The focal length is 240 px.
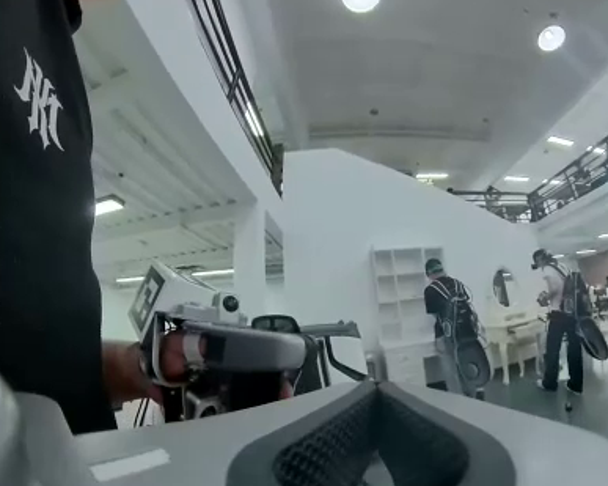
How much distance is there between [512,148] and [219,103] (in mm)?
6724

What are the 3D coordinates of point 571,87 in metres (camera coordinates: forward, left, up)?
(2.319, -4.902, 3.362)

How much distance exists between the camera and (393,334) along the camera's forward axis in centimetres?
248.0

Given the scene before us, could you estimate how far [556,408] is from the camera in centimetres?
102.1

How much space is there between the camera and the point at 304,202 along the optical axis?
318.5 cm

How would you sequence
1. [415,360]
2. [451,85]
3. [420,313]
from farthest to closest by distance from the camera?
1. [451,85]
2. [420,313]
3. [415,360]

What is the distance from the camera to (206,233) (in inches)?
136.31

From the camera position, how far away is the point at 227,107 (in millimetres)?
1772

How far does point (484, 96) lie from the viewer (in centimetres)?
354.7

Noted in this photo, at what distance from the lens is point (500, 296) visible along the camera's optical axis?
244.1 centimetres

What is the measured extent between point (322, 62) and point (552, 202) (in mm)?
5560

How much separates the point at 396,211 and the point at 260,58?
320.3 centimetres

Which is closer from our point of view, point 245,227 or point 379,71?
point 245,227

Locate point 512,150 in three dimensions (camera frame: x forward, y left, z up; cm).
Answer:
(448.0, -526.8, 263.4)

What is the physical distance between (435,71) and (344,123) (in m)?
2.16

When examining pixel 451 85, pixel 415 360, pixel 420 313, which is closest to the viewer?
pixel 415 360

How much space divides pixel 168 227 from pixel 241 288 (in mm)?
1405

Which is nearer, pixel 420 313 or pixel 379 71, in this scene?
pixel 420 313

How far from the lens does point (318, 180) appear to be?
3230 millimetres

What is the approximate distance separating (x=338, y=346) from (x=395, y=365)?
0.92 meters

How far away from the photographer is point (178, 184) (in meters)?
2.41

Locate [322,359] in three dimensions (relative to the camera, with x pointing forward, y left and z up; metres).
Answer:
(1.547, -0.099, -0.797)

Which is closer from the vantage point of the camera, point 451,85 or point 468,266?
point 468,266
